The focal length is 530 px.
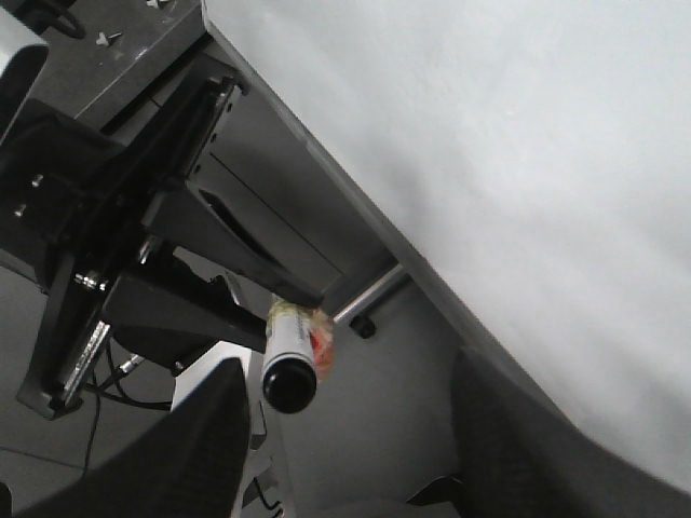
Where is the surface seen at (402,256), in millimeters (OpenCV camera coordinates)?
(36, 6, 365)

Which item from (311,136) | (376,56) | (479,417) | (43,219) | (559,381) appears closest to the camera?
(479,417)

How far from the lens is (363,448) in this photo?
4.442 feet

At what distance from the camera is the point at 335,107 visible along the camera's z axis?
417 millimetres

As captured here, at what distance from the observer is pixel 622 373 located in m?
0.212

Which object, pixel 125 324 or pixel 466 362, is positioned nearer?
pixel 466 362

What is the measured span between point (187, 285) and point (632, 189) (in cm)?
17.2

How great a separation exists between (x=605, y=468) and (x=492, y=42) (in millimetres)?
195

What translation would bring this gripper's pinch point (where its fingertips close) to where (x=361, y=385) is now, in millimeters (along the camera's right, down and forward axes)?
(31, 348, 1337)

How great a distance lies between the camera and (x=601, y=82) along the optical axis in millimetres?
181

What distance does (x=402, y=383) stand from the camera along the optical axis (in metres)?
1.397

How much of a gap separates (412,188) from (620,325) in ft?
0.515

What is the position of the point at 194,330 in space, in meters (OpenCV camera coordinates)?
(-0.061, 0.033, 0.208)

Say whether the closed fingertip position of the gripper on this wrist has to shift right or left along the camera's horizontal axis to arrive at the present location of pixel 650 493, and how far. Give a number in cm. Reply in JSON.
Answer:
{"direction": "right", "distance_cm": 3.5}

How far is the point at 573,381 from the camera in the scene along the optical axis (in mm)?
240

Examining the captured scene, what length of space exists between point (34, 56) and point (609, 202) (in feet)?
0.631

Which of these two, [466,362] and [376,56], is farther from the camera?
[376,56]

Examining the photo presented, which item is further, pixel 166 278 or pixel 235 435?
pixel 166 278

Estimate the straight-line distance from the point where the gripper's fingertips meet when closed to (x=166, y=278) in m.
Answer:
0.125

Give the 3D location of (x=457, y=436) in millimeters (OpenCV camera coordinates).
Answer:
(22, 39, 111)

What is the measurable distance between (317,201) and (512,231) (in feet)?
3.449

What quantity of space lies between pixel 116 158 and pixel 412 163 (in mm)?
175

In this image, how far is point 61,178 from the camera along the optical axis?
198mm

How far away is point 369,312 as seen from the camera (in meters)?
1.566

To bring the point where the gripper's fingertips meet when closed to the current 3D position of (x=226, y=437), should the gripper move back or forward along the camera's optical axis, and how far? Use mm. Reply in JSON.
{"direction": "back", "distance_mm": 22}

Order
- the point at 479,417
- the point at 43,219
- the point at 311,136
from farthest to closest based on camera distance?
the point at 311,136
the point at 43,219
the point at 479,417

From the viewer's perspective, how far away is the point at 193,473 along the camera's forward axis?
78 millimetres
